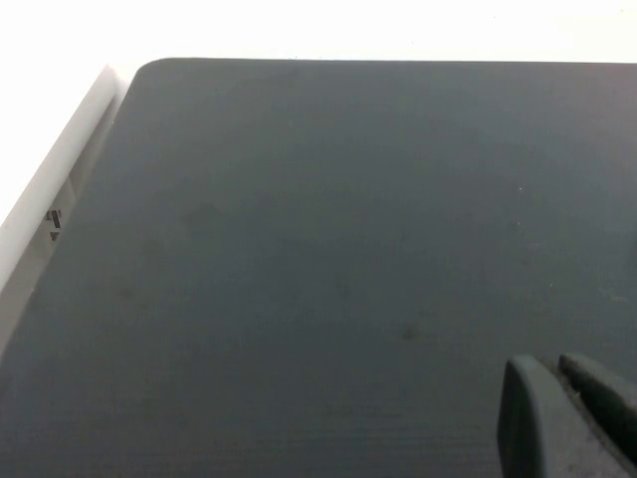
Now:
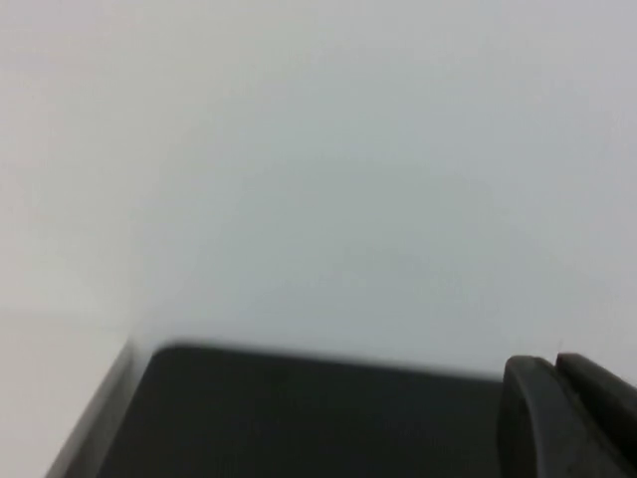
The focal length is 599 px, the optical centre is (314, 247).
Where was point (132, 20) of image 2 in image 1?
out of view
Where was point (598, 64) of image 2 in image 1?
out of view
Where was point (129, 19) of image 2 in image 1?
out of view
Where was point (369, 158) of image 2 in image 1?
out of view
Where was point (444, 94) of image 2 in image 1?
out of view
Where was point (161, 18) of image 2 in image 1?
out of view
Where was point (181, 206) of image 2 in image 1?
out of view
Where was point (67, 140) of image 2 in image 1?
out of view
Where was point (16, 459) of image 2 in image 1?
out of view
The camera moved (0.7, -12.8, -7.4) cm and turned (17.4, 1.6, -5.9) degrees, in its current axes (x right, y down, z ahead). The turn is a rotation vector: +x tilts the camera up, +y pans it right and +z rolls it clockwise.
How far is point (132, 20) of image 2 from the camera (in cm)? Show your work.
Same point in image 1: out of view, so can't triangulate
Depth by eye ≈ 52.9 cm
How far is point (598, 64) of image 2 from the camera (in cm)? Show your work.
Same point in image 1: out of view, so can't triangulate
Depth by eye ≈ 52.4 cm
